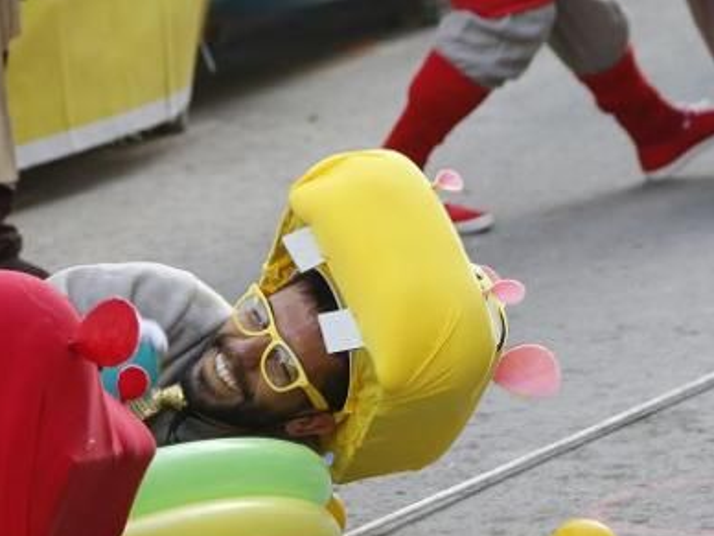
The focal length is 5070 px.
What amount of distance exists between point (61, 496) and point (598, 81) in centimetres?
756

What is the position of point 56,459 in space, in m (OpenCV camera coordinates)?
(-0.35, 0.22, 5.92)

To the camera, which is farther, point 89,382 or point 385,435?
point 385,435

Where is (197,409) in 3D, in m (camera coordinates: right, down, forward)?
(-0.24, 0.22, 7.70)

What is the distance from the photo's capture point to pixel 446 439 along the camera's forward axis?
753 cm

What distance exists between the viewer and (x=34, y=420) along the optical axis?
5.88 metres

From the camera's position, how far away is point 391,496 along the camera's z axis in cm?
918

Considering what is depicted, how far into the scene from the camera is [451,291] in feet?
23.8

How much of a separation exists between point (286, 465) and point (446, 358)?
275 mm

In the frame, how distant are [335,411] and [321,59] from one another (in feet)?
35.5

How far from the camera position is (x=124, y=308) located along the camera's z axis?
5.96 meters

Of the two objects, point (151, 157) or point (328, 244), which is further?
point (151, 157)

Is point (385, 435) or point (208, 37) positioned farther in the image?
point (208, 37)

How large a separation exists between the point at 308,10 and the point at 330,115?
3807mm

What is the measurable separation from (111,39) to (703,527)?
6885mm

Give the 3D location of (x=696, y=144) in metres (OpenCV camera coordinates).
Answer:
(0.91, -0.33, 13.70)

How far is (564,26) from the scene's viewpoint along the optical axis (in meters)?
13.1

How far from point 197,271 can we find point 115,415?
6569mm

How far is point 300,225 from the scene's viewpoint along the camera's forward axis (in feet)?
25.0

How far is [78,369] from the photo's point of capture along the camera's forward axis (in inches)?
235

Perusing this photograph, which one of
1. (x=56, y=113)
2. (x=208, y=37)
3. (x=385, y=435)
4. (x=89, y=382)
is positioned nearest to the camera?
(x=89, y=382)

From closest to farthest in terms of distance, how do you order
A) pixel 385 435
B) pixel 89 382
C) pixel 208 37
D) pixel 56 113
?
pixel 89 382
pixel 385 435
pixel 56 113
pixel 208 37

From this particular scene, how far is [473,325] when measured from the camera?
7271 mm
